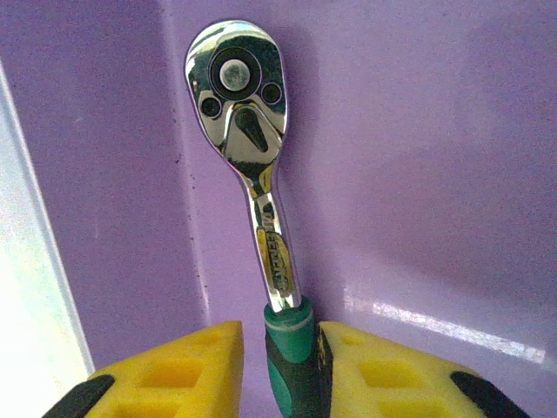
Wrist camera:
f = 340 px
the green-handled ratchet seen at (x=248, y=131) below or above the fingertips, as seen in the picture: Above.
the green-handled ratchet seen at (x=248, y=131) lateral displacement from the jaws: 0.4 in left.
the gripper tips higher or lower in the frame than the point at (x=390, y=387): Higher.
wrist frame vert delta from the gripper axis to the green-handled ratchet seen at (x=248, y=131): 2.0 in up.
